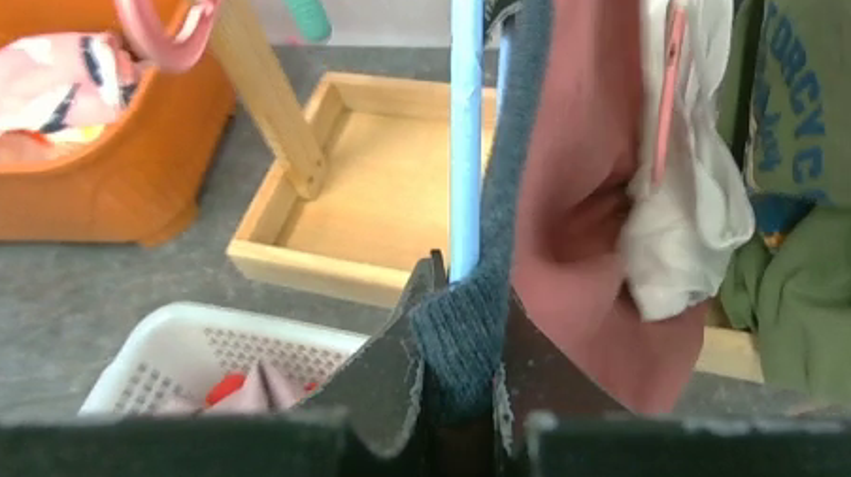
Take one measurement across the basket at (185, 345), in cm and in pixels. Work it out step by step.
Real size ~ 18.3 cm
Opposite edges: (111, 365), (342, 330)
Apparent size = sqrt((342 - 111)**2 + (365 - 330)**2) = 234 px
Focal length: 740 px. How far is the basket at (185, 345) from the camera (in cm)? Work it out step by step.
Depth = focal length * real size / apparent size = 740 * 18.3 / 234 = 57.9 cm
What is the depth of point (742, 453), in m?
0.034
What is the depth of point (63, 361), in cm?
70.0
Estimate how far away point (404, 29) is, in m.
0.893
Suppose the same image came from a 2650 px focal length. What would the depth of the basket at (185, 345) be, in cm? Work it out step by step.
Depth = focal length * real size / apparent size = 2650 * 18.3 / 234 = 207.2 cm
